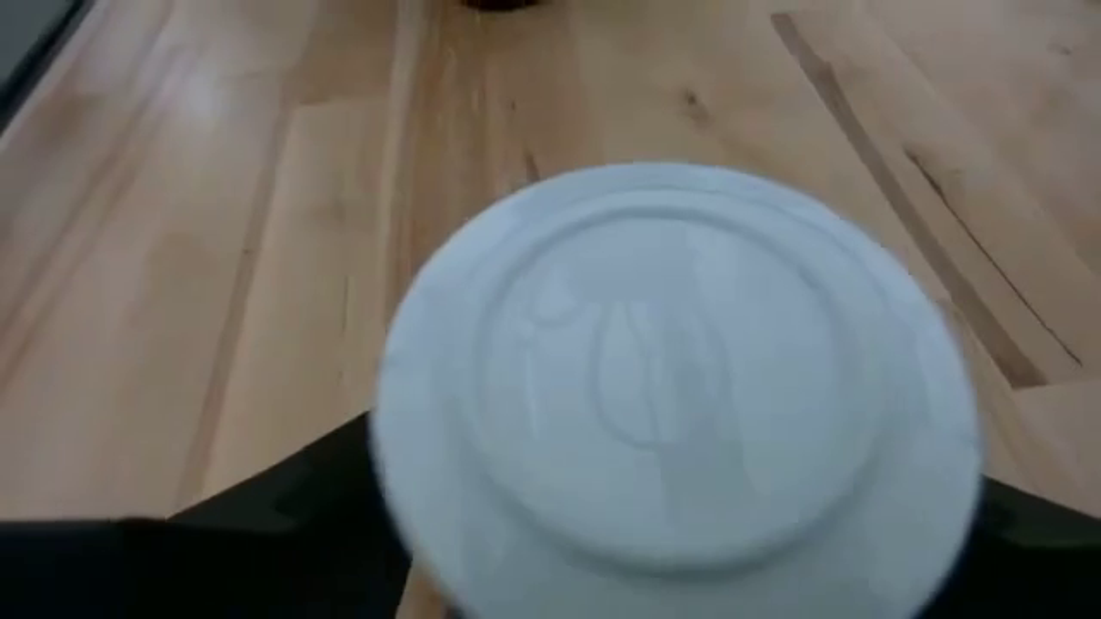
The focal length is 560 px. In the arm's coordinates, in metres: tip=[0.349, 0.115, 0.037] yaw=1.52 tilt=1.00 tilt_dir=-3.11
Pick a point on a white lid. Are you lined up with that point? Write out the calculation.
White lid: pixel (666, 346)
Spot straight below the gripper: (607, 407)
Offset right in the image ≈ 0.009 m
Offset up in the image ≈ -0.016 m, after correcting for the viewing angle (in raw pixels, the point is above the landing spot)
Image right, in the arm's axes = (cos(yaw), sin(yaw)) = (cos(1.52), sin(1.52)) = (0.051, 0.999)
Image up, in the arm's axes = (-sin(yaw), cos(yaw)) = (-0.999, 0.051)
Move = offset right × image right + offset up × image up = 0.009 × (0.051, 0.999) + (-0.016) × (-0.999, 0.051) = (0.016, 0.008) m
Goal = tip + move = (0.349, 0.115) + (0.016, 0.008) = (0.365, 0.123) m
Length of the move = √(0.016² + 0.008²) = 0.018 m
Lined up (within 0.02 m)? 0.018 < 0.02, so yes
